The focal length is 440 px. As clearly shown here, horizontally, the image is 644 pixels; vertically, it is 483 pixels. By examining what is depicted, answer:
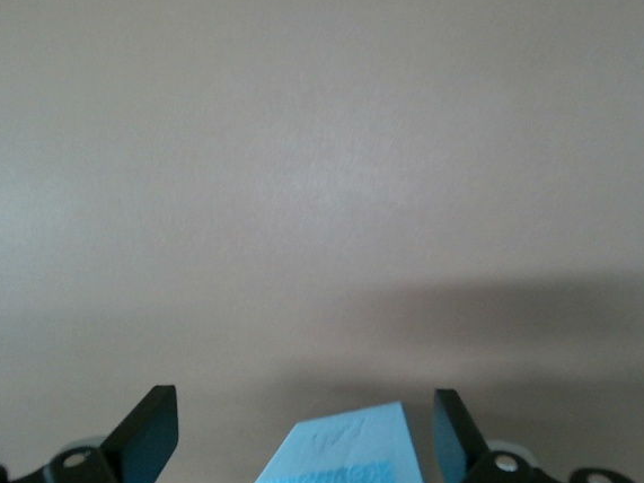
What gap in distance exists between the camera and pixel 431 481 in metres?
0.224

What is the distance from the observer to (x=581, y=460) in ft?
0.671

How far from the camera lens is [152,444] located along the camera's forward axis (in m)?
0.132

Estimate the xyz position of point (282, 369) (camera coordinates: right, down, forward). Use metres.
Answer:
(-0.022, 0.070, 0.242)

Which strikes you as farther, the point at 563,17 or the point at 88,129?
the point at 88,129

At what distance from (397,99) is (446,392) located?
0.146m

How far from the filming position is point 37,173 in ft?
0.915

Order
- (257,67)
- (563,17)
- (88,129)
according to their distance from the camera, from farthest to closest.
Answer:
(88,129) → (257,67) → (563,17)

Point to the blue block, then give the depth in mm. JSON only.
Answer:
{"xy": [346, 463], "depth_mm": 169}

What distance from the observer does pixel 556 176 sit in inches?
8.03

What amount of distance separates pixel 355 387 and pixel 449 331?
58mm

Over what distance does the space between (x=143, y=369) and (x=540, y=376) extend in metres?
0.220

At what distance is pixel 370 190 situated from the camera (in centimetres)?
22.6

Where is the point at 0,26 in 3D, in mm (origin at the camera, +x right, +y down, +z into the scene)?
(-205, -137, 283)

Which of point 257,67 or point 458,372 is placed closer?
point 458,372

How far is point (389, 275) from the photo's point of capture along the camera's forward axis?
22.5cm

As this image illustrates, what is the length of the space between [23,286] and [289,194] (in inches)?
7.37

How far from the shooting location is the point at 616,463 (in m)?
0.201
